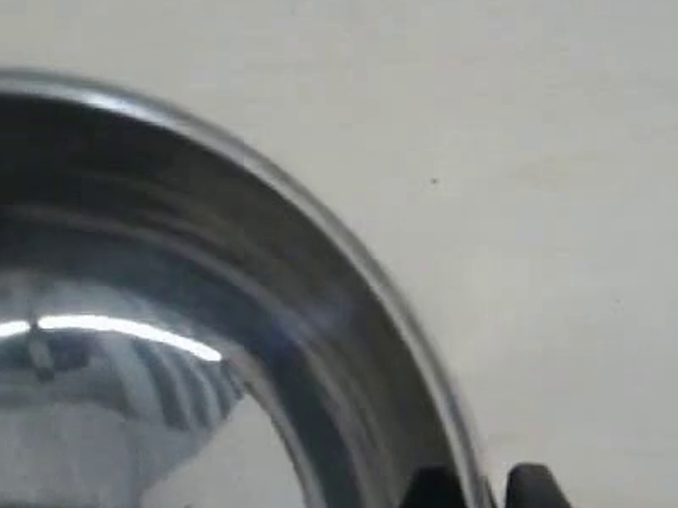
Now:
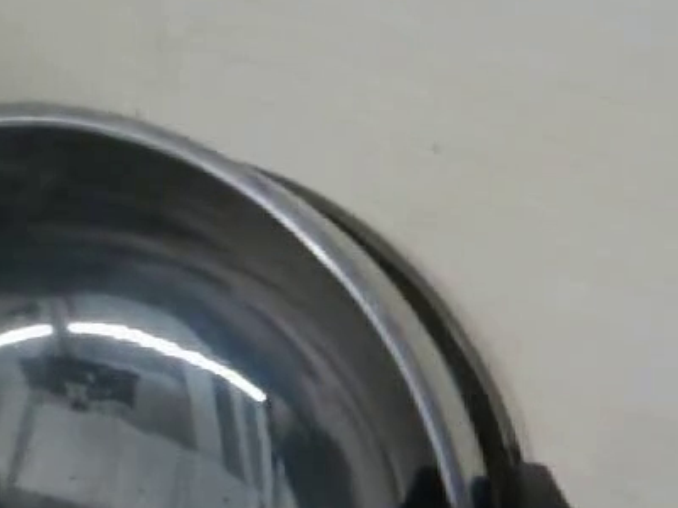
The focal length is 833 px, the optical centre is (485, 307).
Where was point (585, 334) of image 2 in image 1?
out of view
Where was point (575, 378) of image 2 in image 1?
out of view
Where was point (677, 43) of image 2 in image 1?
out of view
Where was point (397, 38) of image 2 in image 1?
out of view
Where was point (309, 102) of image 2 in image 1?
out of view
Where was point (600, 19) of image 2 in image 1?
out of view
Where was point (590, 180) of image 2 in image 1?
out of view
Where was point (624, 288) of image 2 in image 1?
out of view
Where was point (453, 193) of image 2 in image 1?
out of view
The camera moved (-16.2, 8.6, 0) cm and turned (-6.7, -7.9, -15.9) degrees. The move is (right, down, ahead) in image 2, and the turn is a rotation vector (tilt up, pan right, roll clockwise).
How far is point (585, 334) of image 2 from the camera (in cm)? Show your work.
In image 1: out of view, so can't triangulate
Estimated depth ≈ 18.7 cm
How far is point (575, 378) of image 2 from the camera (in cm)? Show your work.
In image 1: out of view, so can't triangulate
Estimated depth ≈ 18.7 cm
